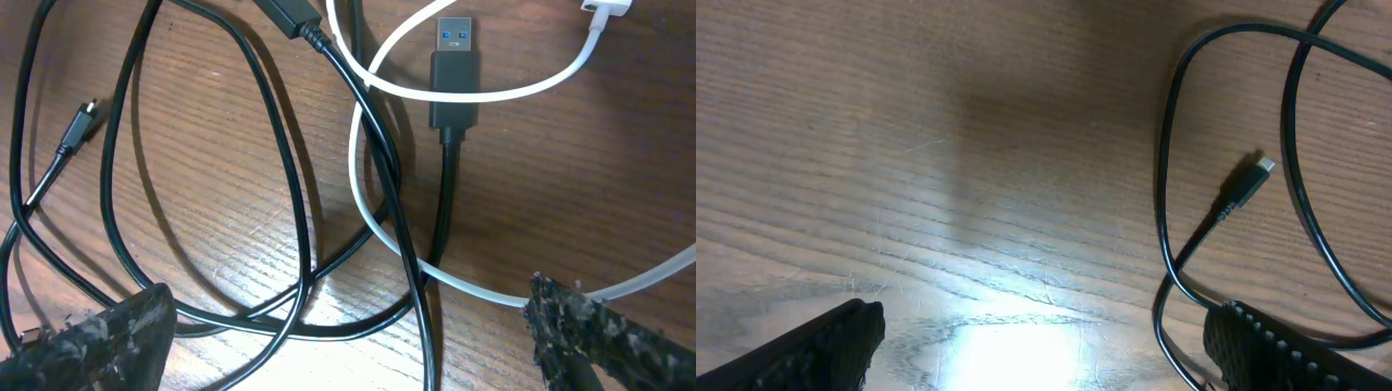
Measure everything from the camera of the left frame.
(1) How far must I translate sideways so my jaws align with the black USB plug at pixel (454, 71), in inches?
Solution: About 1.6 inches right, I think.
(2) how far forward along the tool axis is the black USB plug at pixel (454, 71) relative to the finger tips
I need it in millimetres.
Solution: 63 millimetres along the approach axis.
